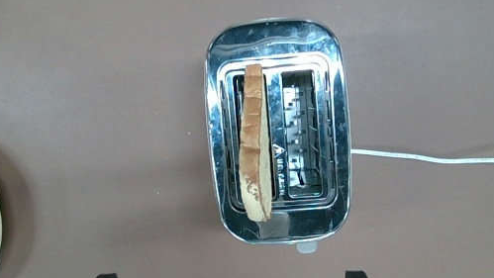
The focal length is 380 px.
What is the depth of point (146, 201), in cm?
61.8
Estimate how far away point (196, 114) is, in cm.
59.8
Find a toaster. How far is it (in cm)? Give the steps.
Pixel: (298, 51)
Edge pixels: (271, 19), (286, 244)
Size in pixels = √((286 − 271)² + (244 − 19)²) = 225 px
Physical size ≈ 24.6 cm
Depth = focal length × physical size / size in pixels = 380 × 24.6 / 225 = 41.5 cm
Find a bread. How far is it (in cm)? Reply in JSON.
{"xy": [253, 158], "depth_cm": 33.7}
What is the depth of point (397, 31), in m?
0.570
